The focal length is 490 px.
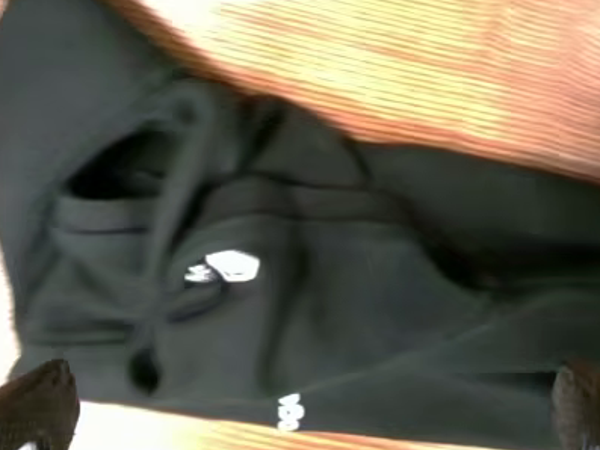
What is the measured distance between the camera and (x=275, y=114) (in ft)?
0.671

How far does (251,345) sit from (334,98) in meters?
0.109

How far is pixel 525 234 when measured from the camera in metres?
0.232

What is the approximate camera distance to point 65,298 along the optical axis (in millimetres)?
229

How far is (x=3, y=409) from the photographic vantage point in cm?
7.6

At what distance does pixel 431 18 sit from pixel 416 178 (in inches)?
2.71

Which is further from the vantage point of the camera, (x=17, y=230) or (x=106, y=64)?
(x=17, y=230)

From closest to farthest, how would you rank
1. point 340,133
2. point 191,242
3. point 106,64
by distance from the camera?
point 106,64 < point 191,242 < point 340,133

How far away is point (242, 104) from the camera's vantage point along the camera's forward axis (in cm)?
20.2

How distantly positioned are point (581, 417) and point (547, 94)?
0.165 metres

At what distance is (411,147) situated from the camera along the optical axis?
0.717 feet

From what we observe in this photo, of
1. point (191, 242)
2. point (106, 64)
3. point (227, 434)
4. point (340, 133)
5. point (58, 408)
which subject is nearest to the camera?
point (58, 408)

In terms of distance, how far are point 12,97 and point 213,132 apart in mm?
76

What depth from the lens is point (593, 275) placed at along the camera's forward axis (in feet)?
0.764

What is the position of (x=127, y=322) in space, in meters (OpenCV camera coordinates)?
(-0.079, 0.045, 0.231)

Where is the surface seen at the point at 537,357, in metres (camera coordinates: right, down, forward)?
(0.124, 0.069, 0.253)

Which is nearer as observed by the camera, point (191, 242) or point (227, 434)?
point (191, 242)

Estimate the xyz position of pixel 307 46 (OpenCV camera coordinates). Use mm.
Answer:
(3, -75, 203)

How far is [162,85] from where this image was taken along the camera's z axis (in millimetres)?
169

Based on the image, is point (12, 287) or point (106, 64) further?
point (12, 287)

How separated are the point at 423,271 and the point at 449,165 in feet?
0.168

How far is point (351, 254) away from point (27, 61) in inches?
5.60

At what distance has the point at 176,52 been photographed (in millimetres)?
206
